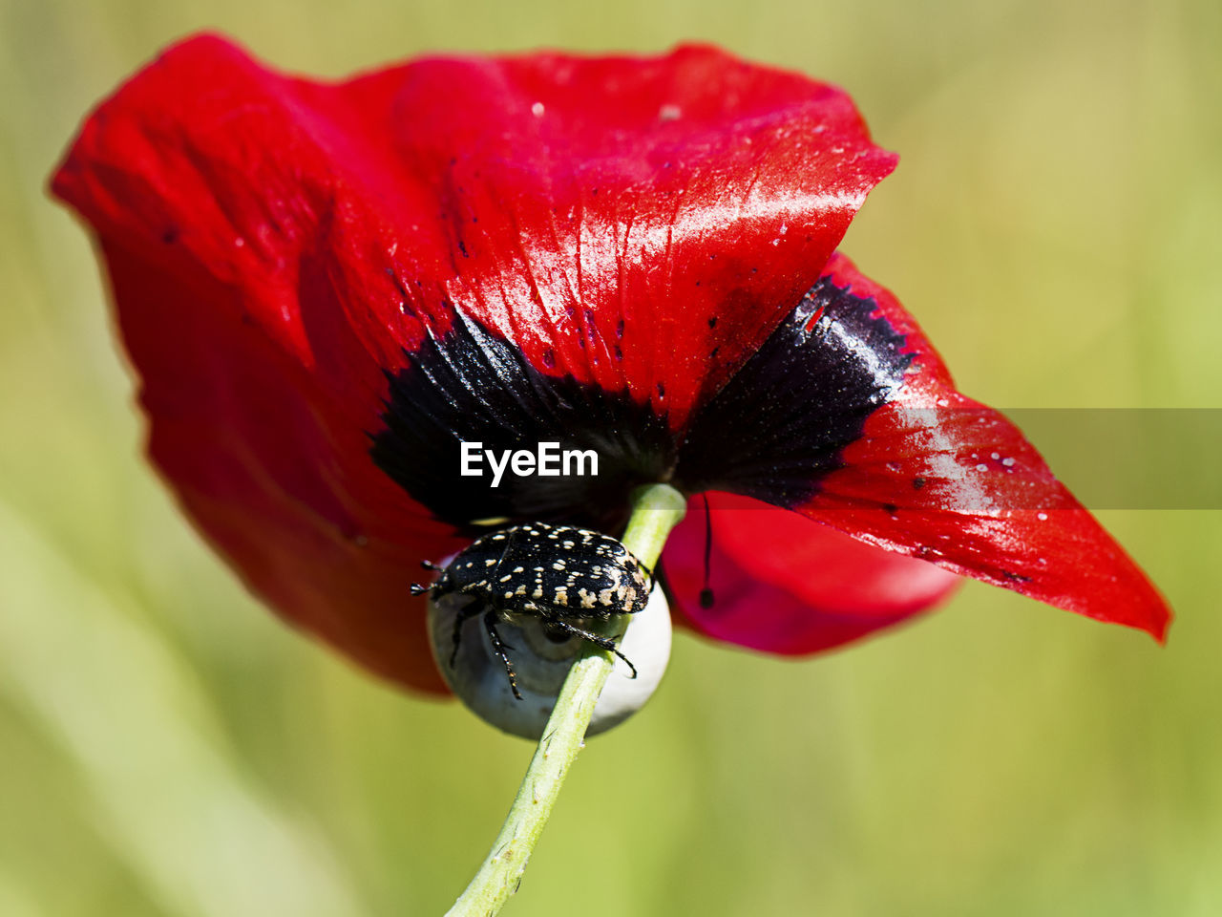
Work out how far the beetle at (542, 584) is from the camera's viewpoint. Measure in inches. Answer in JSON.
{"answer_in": 3.5}
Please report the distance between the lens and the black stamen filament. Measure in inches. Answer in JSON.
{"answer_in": 4.0}
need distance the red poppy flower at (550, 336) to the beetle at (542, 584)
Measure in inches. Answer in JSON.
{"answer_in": 0.5}
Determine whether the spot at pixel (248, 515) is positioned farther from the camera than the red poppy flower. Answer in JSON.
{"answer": true}
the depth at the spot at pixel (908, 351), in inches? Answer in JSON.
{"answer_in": 3.5}
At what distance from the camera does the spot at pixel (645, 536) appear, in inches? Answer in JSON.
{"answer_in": 3.6}
